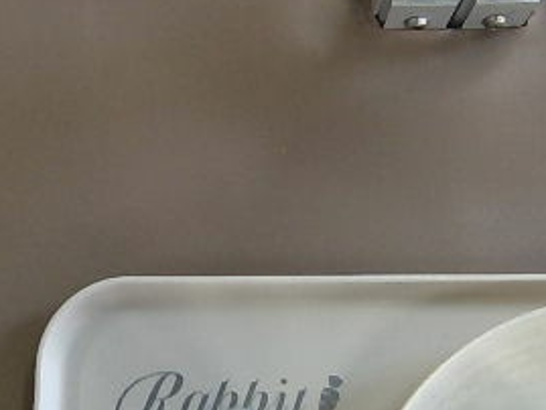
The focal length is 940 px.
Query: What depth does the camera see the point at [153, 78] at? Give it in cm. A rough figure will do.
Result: 40cm
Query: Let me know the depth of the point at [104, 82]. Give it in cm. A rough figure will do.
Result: 40cm
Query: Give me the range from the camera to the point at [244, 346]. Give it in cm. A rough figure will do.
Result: 37cm
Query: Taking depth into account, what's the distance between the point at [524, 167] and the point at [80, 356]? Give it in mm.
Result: 197mm
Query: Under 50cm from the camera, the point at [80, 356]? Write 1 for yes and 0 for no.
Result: 1
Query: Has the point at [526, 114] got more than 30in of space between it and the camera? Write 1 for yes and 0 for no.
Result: 0
